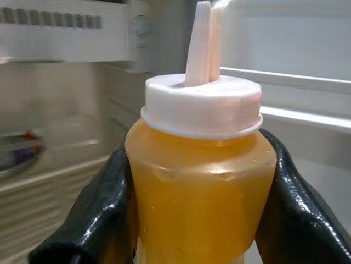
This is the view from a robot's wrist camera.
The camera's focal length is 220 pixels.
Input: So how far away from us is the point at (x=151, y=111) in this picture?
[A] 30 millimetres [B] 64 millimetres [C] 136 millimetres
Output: B
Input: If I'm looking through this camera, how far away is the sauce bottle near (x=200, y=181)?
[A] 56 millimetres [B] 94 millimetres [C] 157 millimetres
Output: A
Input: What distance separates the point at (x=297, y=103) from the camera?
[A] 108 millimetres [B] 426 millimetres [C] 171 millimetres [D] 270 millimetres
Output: D
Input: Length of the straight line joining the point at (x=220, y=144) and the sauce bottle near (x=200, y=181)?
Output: 12 millimetres
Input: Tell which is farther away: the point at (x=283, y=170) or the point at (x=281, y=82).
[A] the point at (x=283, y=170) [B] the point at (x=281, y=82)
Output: B
